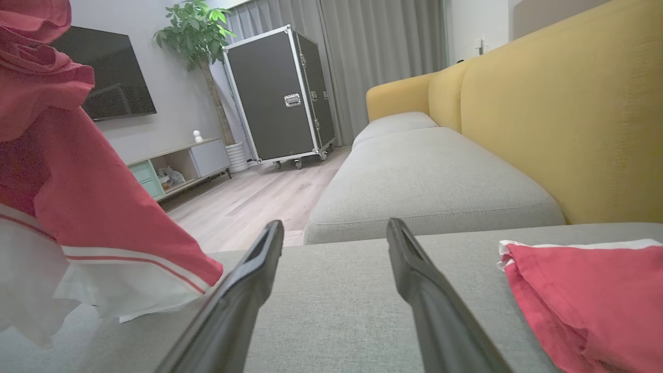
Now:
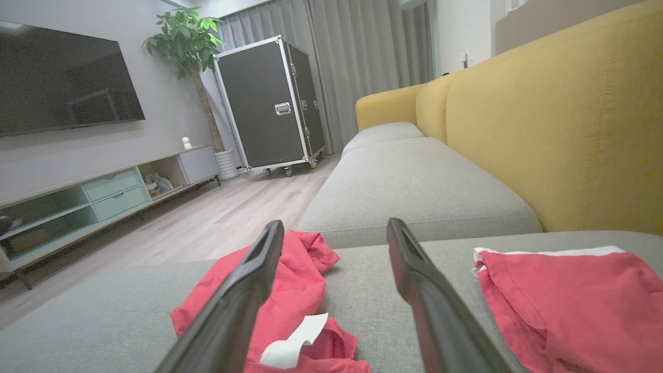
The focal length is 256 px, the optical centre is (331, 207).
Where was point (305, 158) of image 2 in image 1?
[315, 150]
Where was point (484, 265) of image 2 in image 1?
[511, 259]
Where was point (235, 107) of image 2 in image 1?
[245, 99]
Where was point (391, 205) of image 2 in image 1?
[405, 196]
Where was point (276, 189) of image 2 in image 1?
[287, 182]
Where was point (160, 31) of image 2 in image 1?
[170, 24]
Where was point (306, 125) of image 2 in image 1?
[316, 117]
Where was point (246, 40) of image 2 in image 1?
[255, 31]
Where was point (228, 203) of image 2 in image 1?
[239, 196]
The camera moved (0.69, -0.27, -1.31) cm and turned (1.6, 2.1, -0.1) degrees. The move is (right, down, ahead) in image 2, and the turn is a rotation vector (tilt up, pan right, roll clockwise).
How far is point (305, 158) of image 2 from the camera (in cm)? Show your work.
Match in image 1: (315, 150)
Lens distortion: small
Corrected for the turn = (315, 150) rotated by (-1.6, -2.1, 0.1) degrees = (306, 157)
Disparity in x = 306 - 305 = 1 px, too small to triangulate
Depth ≈ 263.7 cm
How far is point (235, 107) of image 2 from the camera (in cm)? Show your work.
Match in image 1: (245, 99)
Lens distortion: small
Corrected for the turn = (245, 99) rotated by (-1.6, -2.1, 0.1) degrees = (236, 106)
Disparity in x = 236 - 235 = 1 px, too small to triangulate
Depth ≈ 256.3 cm
